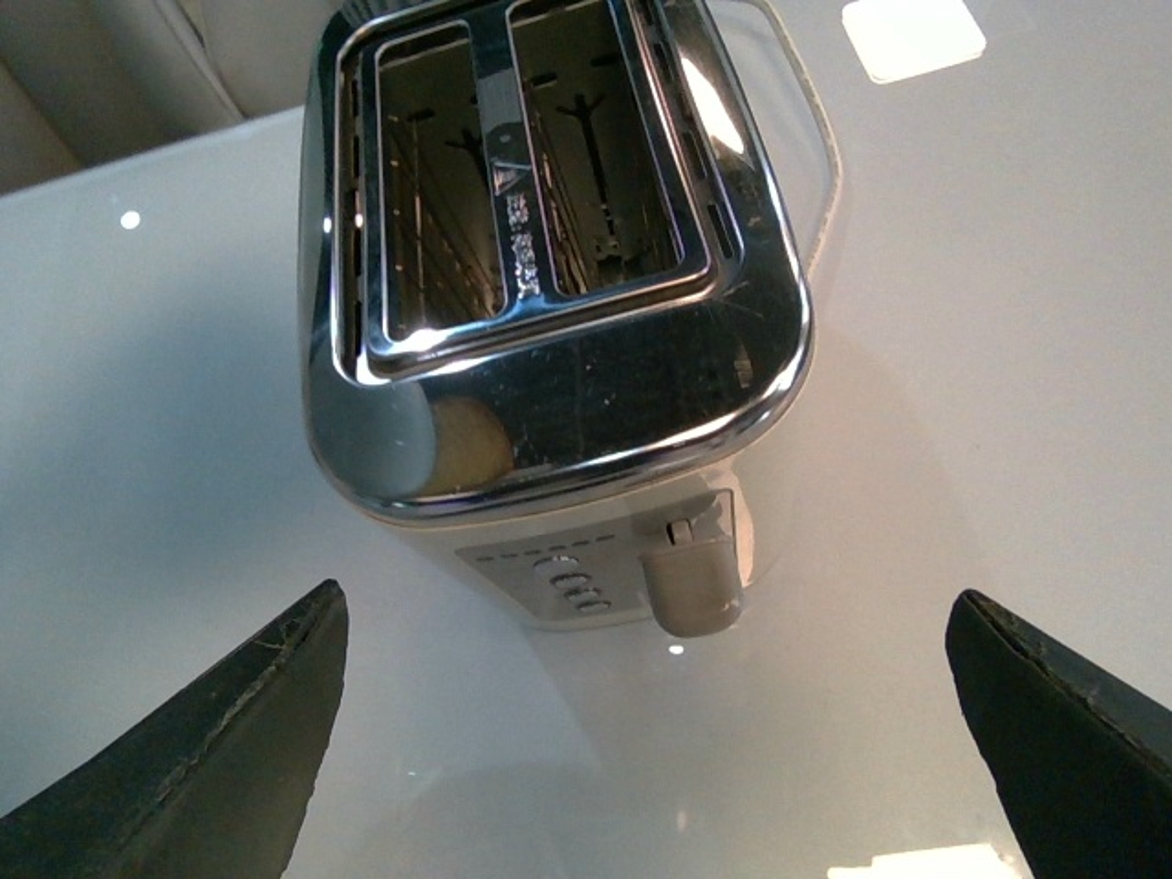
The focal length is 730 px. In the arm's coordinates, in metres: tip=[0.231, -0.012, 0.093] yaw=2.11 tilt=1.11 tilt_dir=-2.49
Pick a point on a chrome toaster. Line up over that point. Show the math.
Chrome toaster: at (550, 365)
Spot straight below the gripper: (726, 817)
Gap right in the picture: about -0.030 m
Gap up in the picture: about 0.090 m
Picture right, in the arm's axes = (cos(yaw), sin(yaw)) = (cos(2.11), sin(2.11)) = (-0.513, 0.858)
Picture up, in the arm's axes = (-sin(yaw), cos(yaw)) = (-0.858, -0.513)
Move = gap right * picture right + gap up * picture up = -0.030 * (-0.513, 0.858) + 0.090 * (-0.858, -0.513) = (-0.062, -0.072) m
New position = tip + move = (0.231, -0.012) + (-0.062, -0.072) = (0.169, -0.084) m
Distance to move = sqrt((-0.062)^2 + (-0.072)^2) = 0.095 m
Lined up before the move (within 0.02 m)? 0.095 >= 0.02, so no
